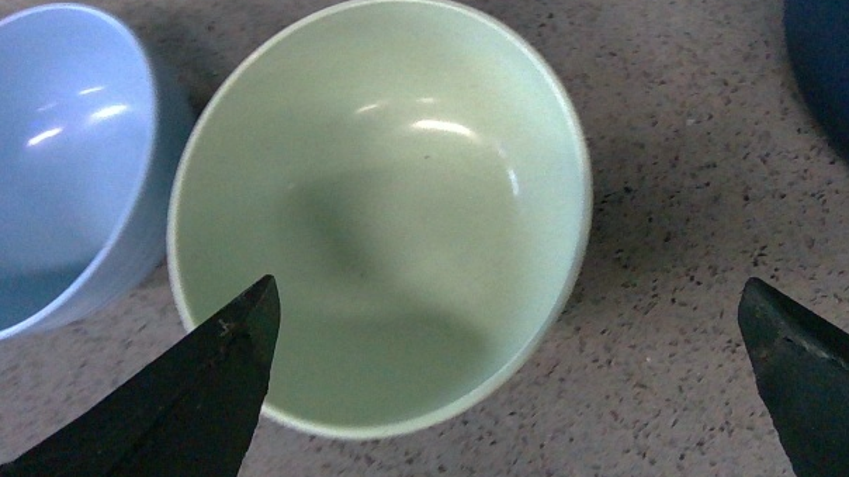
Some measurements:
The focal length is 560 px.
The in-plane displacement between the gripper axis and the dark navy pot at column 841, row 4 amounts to 9.8 centimeters to the right and 3.2 centimeters up.
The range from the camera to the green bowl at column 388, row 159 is 22.1 centimeters.
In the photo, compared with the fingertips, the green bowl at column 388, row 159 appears higher.
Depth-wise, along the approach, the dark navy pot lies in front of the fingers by 7.7 centimeters.
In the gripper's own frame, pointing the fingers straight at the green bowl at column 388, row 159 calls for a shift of 3.3 centimeters to the left and 3.9 centimeters down.
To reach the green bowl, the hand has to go left.
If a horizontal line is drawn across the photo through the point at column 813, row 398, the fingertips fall above it.
